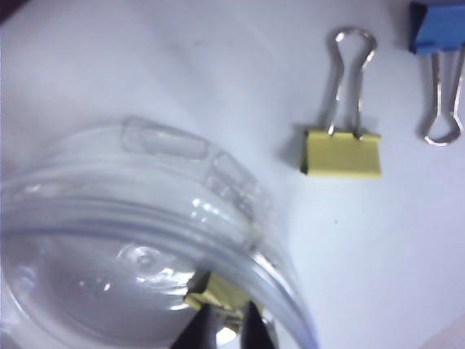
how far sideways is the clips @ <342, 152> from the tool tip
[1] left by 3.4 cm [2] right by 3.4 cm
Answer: [2] right by 3.4 cm
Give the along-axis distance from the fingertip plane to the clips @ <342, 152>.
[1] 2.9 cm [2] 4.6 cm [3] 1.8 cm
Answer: [2] 4.6 cm
